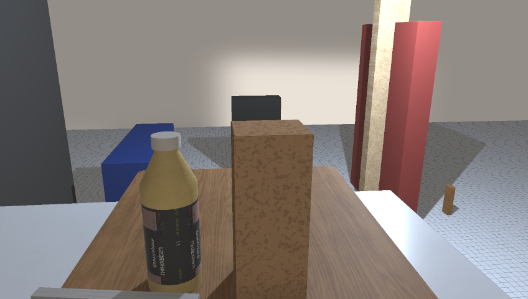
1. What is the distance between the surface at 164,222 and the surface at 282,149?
Roughly 14.4 cm.
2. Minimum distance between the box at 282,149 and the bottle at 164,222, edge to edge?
Roughly 3.8 cm.
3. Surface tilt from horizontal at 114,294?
Roughly 0°.
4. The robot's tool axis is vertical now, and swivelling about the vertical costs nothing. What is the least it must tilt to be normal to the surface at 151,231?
Roughly 90°.
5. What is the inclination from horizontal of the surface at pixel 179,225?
Roughly 90°.
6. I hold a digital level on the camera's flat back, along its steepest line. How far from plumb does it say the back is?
Roughly 17°.
